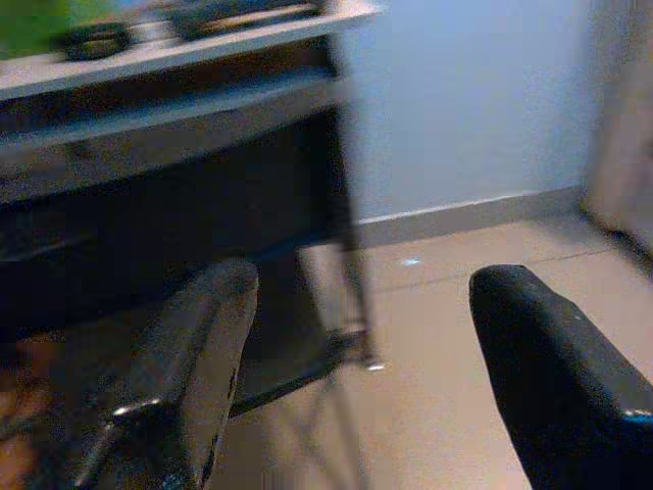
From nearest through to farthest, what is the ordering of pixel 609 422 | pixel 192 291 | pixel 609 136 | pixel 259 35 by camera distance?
pixel 609 422
pixel 192 291
pixel 259 35
pixel 609 136

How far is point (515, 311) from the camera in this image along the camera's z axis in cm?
8.1

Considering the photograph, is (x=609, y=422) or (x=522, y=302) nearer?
(x=609, y=422)

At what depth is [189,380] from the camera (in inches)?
2.54

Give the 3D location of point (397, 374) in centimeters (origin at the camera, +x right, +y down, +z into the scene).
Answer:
(14.0, 26.4, 87.0)

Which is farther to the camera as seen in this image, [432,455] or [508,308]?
[432,455]

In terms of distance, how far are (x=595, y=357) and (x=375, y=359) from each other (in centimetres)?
87.0

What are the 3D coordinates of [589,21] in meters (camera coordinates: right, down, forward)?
(0.567, -0.494, 0.911)

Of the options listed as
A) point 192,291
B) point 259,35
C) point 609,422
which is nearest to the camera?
point 609,422

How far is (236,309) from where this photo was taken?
81mm

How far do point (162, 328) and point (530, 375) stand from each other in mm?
64

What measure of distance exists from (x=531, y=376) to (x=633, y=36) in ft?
3.45

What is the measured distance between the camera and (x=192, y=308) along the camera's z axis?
0.241 feet

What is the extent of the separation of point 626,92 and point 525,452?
1071mm

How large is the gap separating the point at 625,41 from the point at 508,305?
3.447 ft

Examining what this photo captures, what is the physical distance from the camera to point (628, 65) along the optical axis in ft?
2.83

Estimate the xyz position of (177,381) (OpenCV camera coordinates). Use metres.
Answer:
(-0.023, 0.020, 0.063)

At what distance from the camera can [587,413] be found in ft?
0.20

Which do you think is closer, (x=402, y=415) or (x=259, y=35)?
(x=259, y=35)

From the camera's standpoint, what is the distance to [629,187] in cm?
95.2

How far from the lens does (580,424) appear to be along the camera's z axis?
0.06 metres

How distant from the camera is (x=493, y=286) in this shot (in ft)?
0.30
